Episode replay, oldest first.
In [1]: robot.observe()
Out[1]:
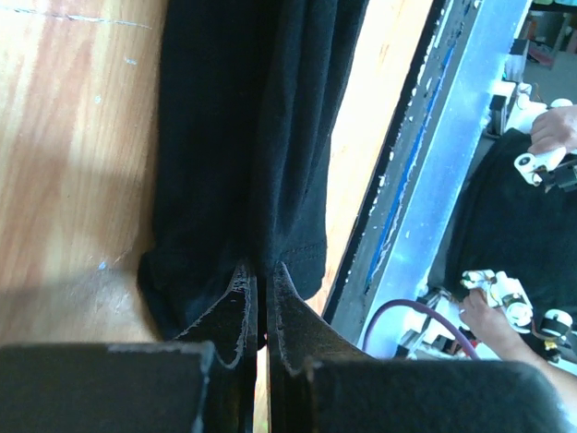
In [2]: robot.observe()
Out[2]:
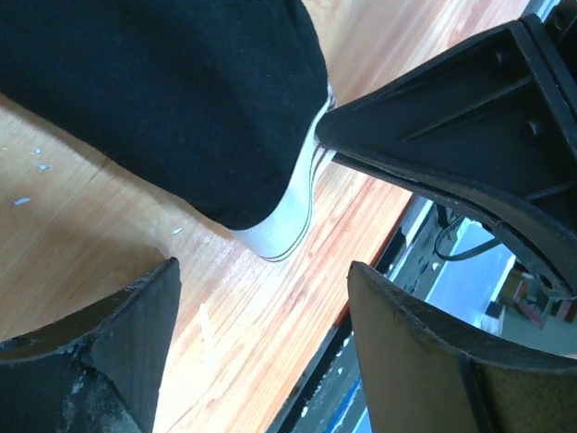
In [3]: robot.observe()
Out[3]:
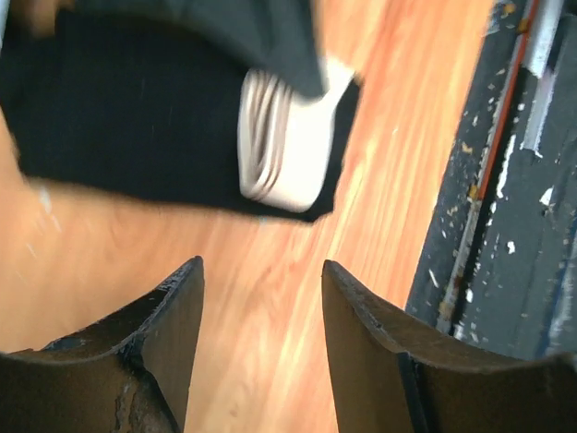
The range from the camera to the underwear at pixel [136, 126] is 210 millimetres.
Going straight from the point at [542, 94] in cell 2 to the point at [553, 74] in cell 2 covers 8 millimetres.
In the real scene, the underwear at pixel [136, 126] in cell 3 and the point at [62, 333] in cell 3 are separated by 116 millimetres, point to point.
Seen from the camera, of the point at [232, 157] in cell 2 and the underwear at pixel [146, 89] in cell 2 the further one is the point at [232, 157] in cell 2.
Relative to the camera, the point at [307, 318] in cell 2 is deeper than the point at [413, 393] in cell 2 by 159 millimetres.
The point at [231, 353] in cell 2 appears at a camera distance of 197 millimetres.
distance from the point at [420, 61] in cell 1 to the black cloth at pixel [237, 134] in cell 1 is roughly 275 millimetres
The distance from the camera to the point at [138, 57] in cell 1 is 114 millimetres.
